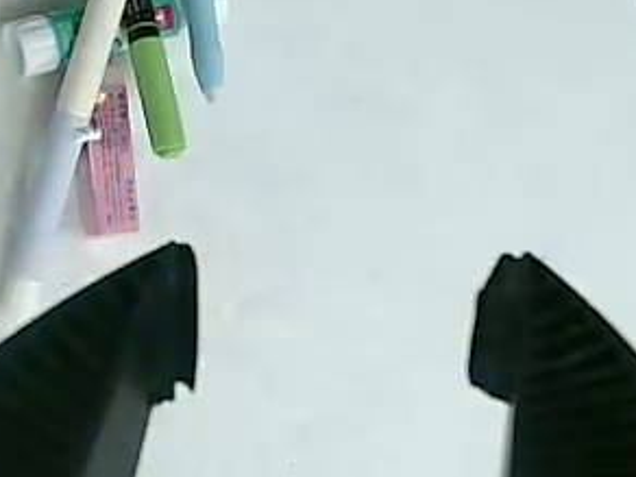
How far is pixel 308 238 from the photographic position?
1.284ft

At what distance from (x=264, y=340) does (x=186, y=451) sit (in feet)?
0.163

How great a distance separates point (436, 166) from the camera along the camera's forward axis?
0.428m

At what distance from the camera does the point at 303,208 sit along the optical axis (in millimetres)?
390

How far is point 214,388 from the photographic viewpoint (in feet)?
1.210

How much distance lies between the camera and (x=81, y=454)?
96mm

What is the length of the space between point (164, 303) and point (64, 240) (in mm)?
221

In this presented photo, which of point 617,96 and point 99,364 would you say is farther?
point 617,96

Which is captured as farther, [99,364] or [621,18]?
[621,18]

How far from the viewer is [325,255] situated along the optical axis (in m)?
0.396

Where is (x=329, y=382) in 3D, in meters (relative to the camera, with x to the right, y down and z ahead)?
(0.004, 0.056, 0.397)

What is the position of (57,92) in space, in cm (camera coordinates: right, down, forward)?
(-9.1, -5.0, 33.4)

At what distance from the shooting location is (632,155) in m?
0.499

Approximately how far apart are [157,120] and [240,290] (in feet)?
0.251

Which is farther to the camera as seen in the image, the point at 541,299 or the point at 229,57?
the point at 229,57

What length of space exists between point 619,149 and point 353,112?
16.2 centimetres

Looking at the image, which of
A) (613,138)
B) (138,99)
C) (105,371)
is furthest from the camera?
(613,138)

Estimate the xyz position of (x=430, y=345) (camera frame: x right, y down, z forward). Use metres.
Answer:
(0.047, 0.045, 0.425)

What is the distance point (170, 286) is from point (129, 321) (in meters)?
0.010

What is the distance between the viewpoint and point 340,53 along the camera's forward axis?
1.310ft

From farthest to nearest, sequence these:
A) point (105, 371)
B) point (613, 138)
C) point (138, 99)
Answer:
point (613, 138) > point (138, 99) > point (105, 371)

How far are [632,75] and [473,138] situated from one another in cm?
11.5

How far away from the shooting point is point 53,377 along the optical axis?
10.7cm
